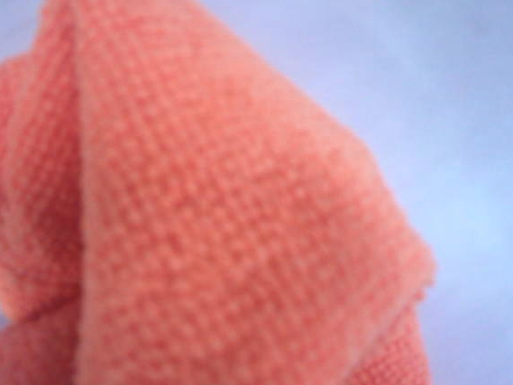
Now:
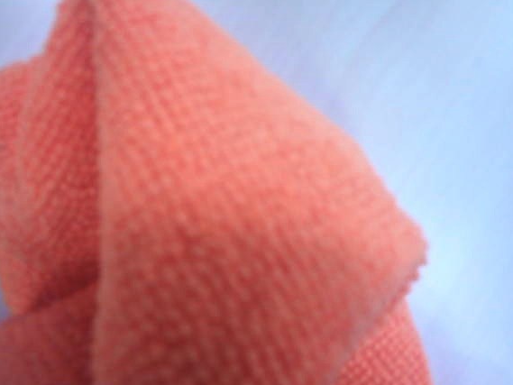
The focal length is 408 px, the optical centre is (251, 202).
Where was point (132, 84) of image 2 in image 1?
moved
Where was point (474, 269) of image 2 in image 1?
out of view
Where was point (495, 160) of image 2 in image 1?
out of view
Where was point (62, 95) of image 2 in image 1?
moved
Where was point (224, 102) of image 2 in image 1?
moved
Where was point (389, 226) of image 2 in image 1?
moved
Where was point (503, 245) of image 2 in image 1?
out of view
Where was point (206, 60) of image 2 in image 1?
moved
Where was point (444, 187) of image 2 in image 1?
out of view
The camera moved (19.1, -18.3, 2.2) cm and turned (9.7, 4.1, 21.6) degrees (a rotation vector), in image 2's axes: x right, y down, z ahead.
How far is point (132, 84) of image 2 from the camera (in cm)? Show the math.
Same point in image 1: it moved, so can't triangulate
Depth by eye ≈ 6.8 cm
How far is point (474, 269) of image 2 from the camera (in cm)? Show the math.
Same point in image 1: out of view, so can't triangulate
Depth by eye ≈ 12.9 cm
